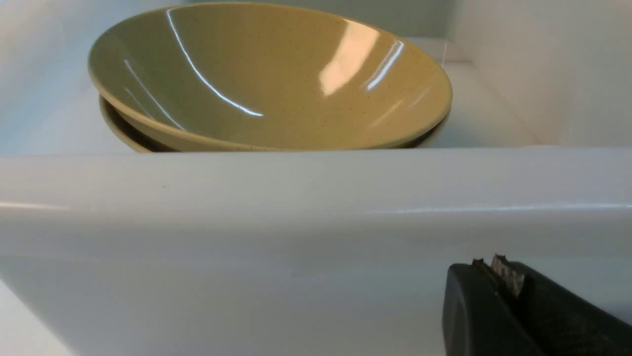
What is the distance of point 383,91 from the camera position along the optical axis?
33.3cm

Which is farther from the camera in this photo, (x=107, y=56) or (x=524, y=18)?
(x=524, y=18)

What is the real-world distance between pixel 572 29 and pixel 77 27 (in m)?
0.43

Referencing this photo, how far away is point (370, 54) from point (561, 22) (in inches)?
6.48

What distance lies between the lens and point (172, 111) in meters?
0.32

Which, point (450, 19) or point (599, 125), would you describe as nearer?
point (599, 125)

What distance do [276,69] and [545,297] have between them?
11.91 inches

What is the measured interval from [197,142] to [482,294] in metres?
0.16

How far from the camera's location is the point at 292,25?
1.187 ft

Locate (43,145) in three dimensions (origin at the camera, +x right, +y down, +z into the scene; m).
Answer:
(-0.212, -0.029, 0.345)

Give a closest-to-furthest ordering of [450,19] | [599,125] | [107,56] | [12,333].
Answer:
[12,333]
[107,56]
[599,125]
[450,19]

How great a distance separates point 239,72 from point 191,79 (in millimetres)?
39

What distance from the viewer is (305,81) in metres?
0.36

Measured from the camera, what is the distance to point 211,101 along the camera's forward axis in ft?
1.13

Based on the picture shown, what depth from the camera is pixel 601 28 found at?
0.33 metres

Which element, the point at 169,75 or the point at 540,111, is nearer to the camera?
the point at 169,75

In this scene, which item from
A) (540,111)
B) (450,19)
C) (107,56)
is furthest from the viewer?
(450,19)

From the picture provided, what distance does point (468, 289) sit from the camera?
3.98 inches

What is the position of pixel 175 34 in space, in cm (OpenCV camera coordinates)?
(-10.5, -11.0, 33.1)

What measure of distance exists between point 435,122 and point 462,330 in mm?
163

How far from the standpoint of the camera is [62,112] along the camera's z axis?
1.231 ft

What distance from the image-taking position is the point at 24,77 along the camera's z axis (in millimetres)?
373

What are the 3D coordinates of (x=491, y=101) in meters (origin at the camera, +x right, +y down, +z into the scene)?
(0.179, -0.085, 0.463)
